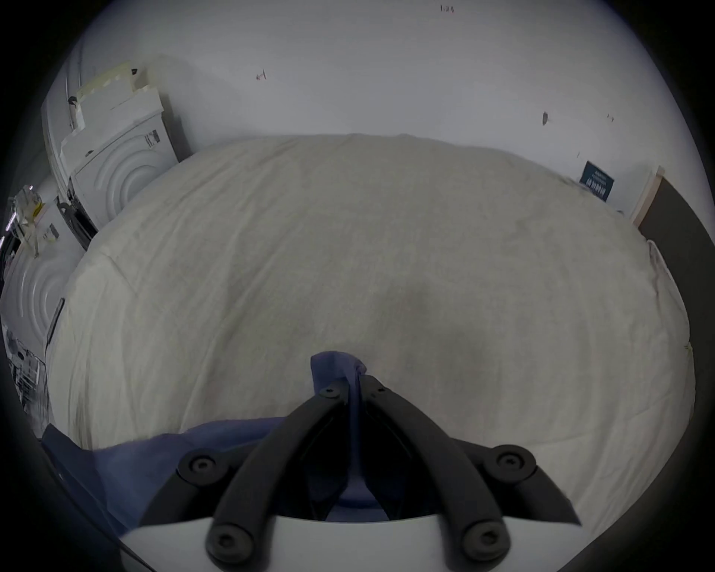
Tell me which of the surface at x=449, y=183 and the surface at x=308, y=225 is more distant from the lens.
Answer:
the surface at x=449, y=183
Figure out whether the surface at x=339, y=283 or the surface at x=478, y=343 is nearer the camera.
Answer:
the surface at x=478, y=343
Depth estimate for the surface at x=295, y=252, please. Answer in inches.
Answer:
8.6 inches
between the surface at x=511, y=349 and the surface at x=463, y=199 which is further from camera
Answer:
the surface at x=463, y=199
Q: distance between the surface at x=478, y=343 and the surface at x=339, y=283? Answer in inches.
Answer:
5.1 inches
